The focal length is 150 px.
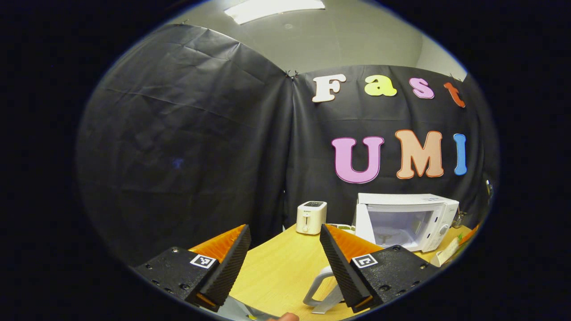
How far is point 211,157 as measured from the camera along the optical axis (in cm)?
51.2

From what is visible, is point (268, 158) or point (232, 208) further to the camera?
point (268, 158)

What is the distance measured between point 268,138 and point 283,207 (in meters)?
0.527

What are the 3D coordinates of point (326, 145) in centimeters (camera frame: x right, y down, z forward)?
(25.9, -12.3, 84.9)

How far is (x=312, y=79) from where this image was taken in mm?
1011

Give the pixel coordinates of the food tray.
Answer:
(448, 255)

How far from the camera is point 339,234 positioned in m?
0.110

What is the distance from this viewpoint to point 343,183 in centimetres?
76.2

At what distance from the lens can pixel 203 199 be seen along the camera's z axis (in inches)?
18.43

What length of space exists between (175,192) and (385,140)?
1.006 meters

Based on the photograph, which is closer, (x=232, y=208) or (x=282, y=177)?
(x=232, y=208)

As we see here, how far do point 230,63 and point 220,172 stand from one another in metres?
0.651

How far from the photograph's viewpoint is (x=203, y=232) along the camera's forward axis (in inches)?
17.35

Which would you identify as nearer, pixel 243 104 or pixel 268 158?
pixel 243 104

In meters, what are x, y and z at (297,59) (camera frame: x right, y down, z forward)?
(0.131, -1.240, 1.131)

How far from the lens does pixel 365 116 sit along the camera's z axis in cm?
72.7

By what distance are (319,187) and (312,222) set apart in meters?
0.281

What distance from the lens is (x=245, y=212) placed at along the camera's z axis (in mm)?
635
